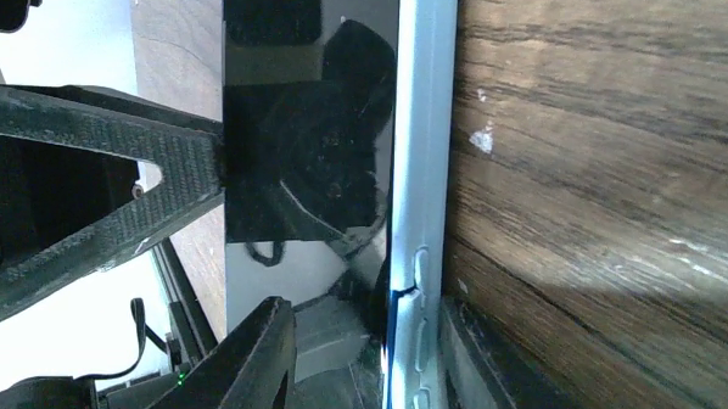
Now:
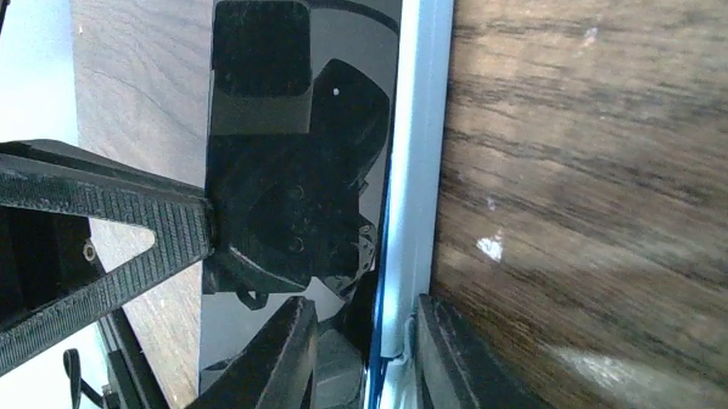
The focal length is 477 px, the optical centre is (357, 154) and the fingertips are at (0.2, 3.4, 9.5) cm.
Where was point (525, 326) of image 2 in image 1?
[514, 214]
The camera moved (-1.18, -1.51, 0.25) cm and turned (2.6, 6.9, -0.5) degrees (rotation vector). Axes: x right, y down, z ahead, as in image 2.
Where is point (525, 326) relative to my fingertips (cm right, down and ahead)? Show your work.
Match in image 1: (514, 214)
Lens distortion: small
With the camera's turn undone = (514, 214) rotated by (-2.6, -6.9, 0.5) degrees = (453, 235)
Shift in y = 235 - 326 = -91 px
Pixels from centre = 235 - 154 = 81 px
Depth = (focal length * move down - pixels from centre * move ahead) / shift = (477 * (-1.51) - 81 * 0.25) / (-91) = (-720.27 - 20.25) / (-91) = -740.52 / (-91) = 8.1 cm
Right of the camera = (x - centre x) * depth / focal length = (525 - 357) * 8.1 / 477 = 2.9 cm
Down from the camera = (y - centre y) * depth / focal length = (326 - 154) * 8.1 / 477 = 2.9 cm
Offset = (right, down, depth) - fingertips = (2.9, 2.9, 8.1) - (0.2, 3.4, 9.5) = (2.7, -0.5, -1.4) cm
If I closed now, would that point be between the fingertips? maybe
